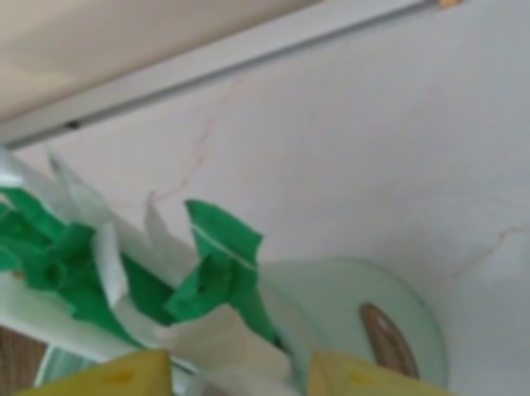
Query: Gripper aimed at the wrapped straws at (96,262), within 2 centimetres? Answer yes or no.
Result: no
